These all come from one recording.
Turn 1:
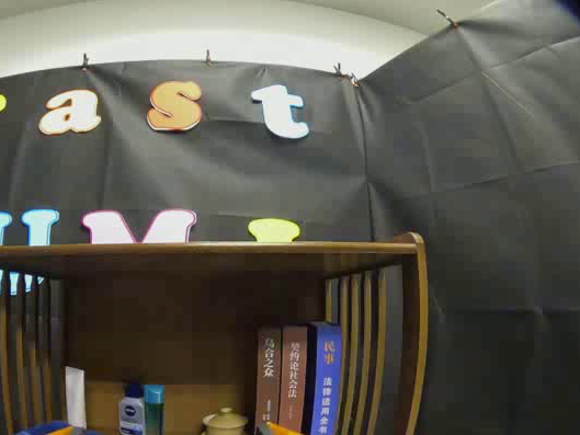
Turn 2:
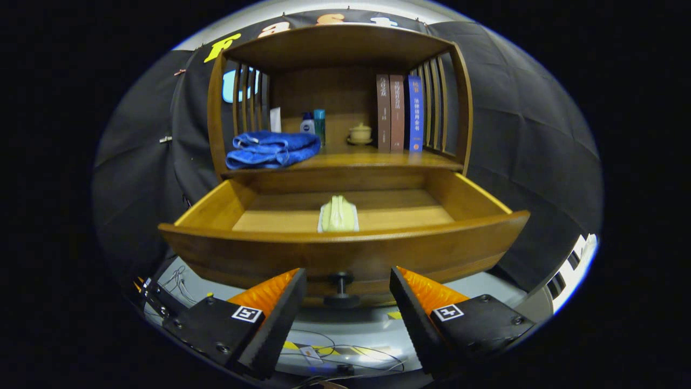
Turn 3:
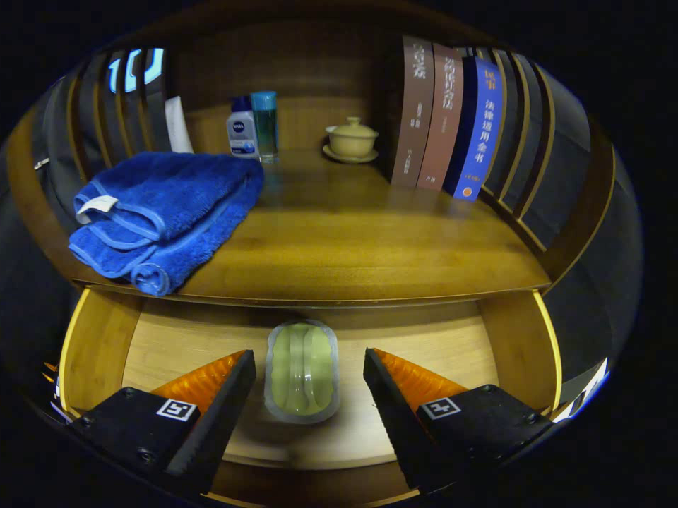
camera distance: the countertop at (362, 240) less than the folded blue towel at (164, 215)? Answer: No
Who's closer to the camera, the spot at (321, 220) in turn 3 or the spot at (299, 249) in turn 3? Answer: The spot at (299, 249) in turn 3
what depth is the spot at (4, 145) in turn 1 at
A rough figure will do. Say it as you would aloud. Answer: Thirty-nine inches
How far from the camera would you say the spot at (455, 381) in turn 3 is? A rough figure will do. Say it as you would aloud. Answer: Eight inches
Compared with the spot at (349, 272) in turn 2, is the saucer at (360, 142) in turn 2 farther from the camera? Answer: Yes
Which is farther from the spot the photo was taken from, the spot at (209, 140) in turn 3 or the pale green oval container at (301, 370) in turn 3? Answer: The spot at (209, 140) in turn 3
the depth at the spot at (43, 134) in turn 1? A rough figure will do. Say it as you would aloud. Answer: Forty-one inches
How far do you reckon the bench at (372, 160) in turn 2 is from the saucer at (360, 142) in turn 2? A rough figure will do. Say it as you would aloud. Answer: Eight inches
